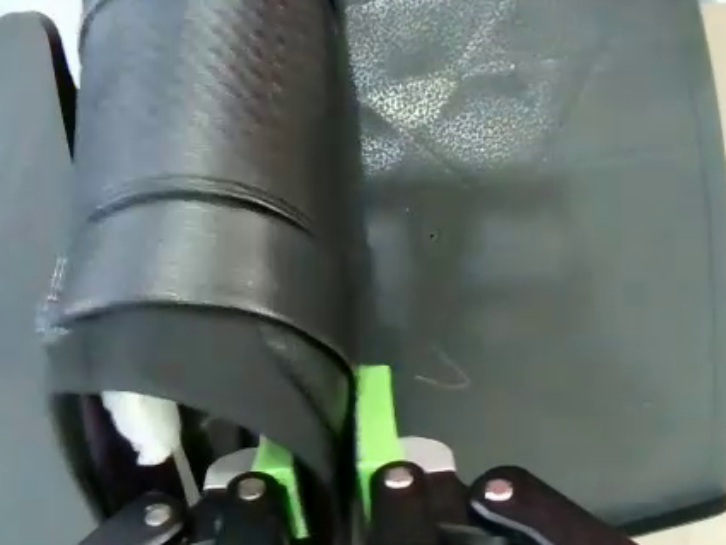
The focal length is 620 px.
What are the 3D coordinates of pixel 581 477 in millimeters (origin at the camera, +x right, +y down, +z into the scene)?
(82, 76, 213)

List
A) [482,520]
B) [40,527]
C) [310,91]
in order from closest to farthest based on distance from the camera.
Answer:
[482,520] < [310,91] < [40,527]

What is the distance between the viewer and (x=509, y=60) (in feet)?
0.612

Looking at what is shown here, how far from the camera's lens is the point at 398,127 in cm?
19.5

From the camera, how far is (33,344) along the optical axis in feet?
0.719

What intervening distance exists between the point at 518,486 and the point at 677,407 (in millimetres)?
136

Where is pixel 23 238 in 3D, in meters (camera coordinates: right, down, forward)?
(-0.128, -0.012, 0.209)

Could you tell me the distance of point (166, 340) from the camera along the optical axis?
0.356 ft

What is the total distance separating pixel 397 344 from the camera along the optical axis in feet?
0.688

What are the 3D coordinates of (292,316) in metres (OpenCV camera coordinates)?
(-0.013, 0.009, 0.118)

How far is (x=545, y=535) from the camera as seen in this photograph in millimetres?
91

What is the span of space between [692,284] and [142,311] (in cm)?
17.7

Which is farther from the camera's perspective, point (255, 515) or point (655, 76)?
point (655, 76)

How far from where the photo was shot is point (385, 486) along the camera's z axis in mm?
104

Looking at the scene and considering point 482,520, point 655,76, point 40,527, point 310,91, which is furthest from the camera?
point 40,527

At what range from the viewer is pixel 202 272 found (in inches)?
4.46

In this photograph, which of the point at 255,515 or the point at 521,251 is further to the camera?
the point at 521,251

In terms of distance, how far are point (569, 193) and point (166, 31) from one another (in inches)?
5.22

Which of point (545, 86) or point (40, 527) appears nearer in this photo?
point (545, 86)

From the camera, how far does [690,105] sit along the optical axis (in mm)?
182

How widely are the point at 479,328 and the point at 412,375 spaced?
0.091 ft

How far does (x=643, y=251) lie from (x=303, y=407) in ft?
0.443

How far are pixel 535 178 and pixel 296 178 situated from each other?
95 mm
